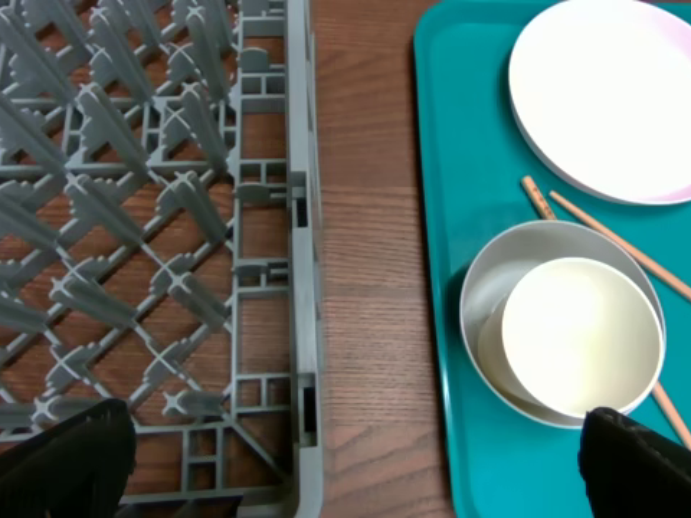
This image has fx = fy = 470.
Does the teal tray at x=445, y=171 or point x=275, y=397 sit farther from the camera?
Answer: the teal tray at x=445, y=171
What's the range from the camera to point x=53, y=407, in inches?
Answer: 7.7 inches
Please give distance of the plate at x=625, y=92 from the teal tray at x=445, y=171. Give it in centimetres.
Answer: 16.9 centimetres
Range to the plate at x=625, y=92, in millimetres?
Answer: 366 millimetres
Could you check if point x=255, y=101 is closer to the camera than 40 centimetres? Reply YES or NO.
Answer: YES
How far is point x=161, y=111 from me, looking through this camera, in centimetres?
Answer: 32.4 centimetres
